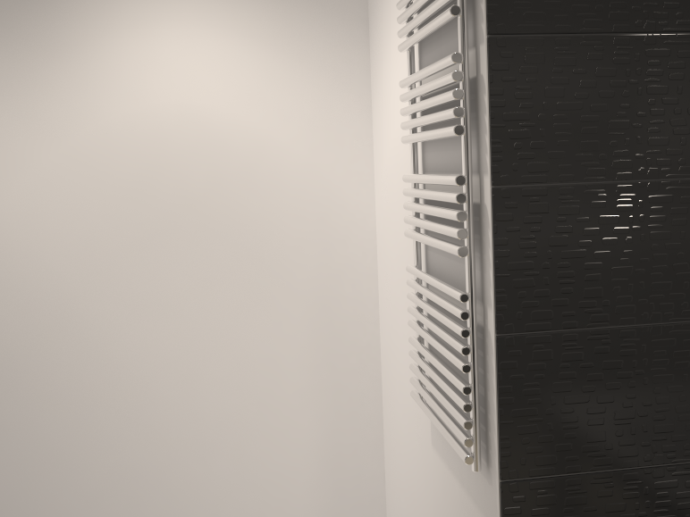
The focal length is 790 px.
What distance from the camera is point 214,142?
100 inches

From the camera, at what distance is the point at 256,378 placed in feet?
8.71

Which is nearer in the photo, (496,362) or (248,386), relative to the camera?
(496,362)

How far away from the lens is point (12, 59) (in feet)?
7.98

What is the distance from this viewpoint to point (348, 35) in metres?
2.57

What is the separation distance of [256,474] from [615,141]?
172 cm

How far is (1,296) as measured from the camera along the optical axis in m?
2.51

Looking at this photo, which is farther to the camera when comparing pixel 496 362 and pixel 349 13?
pixel 349 13

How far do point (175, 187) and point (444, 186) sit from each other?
42.9 inches

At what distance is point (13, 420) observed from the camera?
256 cm

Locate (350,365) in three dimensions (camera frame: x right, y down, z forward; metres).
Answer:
(0.02, 0.36, 2.70)

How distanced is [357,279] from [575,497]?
1.24 metres

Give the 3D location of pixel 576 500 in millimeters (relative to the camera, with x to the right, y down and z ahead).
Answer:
(446, 465, 1560)

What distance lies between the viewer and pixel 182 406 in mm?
2631

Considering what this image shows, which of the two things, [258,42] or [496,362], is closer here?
[496,362]

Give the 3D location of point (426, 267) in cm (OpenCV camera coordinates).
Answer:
(21, 2, 200)

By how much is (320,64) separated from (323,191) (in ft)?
1.37

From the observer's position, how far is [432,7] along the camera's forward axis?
1.60m

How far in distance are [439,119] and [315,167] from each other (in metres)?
1.04

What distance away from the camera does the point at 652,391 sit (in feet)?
5.12

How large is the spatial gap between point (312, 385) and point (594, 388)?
1298 millimetres
